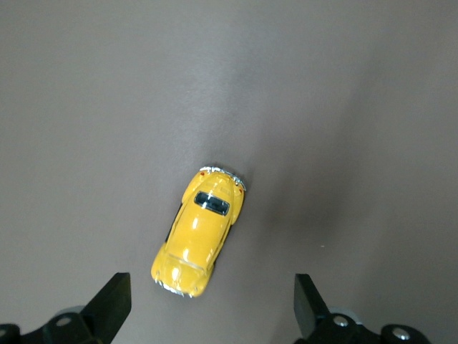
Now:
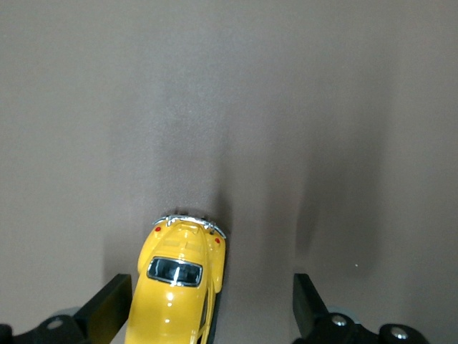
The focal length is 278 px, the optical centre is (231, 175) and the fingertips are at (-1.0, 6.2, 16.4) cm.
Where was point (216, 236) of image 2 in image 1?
[240, 188]
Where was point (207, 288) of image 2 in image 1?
[229, 220]
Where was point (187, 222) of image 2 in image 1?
[222, 174]
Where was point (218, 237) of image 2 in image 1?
[241, 188]
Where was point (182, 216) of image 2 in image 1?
[219, 169]
